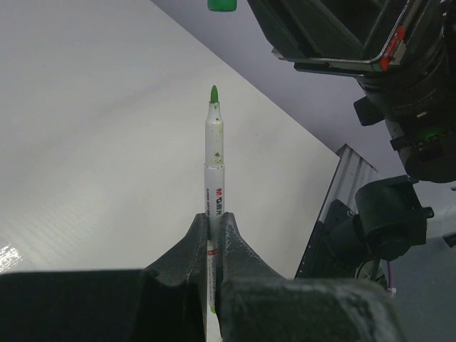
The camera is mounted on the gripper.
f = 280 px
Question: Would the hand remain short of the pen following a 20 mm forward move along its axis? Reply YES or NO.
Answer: NO.

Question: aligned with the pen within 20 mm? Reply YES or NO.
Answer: NO.

